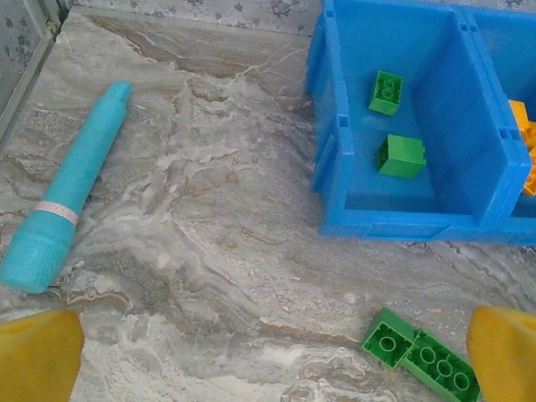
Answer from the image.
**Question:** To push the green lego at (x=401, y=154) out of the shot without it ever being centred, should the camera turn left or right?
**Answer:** Left

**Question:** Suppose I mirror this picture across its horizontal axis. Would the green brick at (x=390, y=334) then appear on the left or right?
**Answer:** Right

